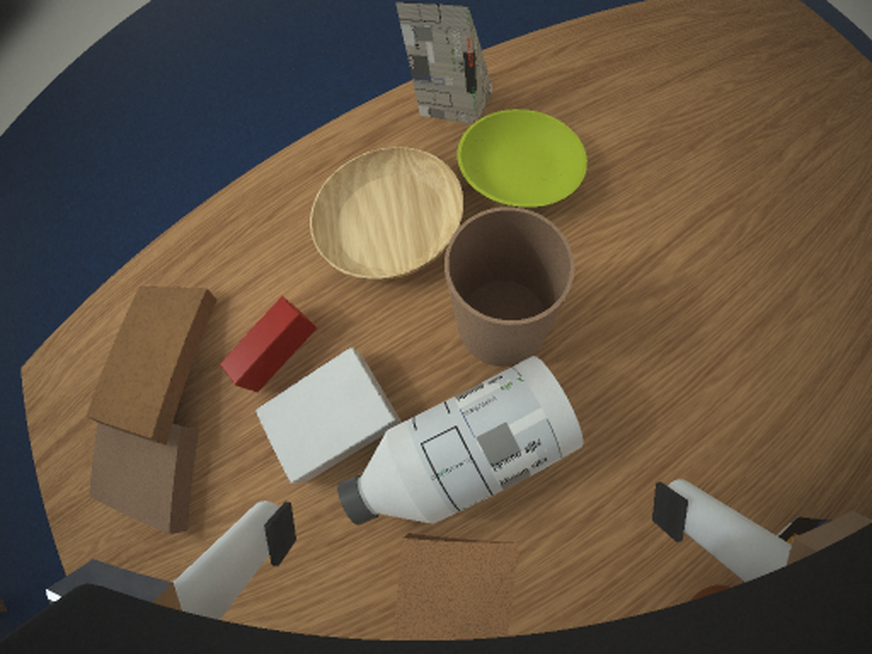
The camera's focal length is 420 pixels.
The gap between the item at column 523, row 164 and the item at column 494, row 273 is 53 mm.
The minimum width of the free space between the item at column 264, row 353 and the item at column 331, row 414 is 21 mm.
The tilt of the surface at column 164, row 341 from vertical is 78 degrees.
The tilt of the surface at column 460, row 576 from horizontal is 14 degrees.
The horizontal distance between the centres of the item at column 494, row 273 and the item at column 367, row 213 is 127 mm.
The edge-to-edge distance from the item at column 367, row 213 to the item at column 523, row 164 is 6 mm.
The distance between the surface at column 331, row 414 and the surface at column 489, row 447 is 113 mm.
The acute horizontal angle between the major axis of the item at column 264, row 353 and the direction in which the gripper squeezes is 45 degrees.
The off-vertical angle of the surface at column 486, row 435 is 88 degrees.
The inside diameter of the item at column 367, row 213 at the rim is 121 mm.
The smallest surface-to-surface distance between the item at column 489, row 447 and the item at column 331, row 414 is 5 mm.
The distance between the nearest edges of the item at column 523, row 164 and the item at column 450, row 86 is 12 mm.
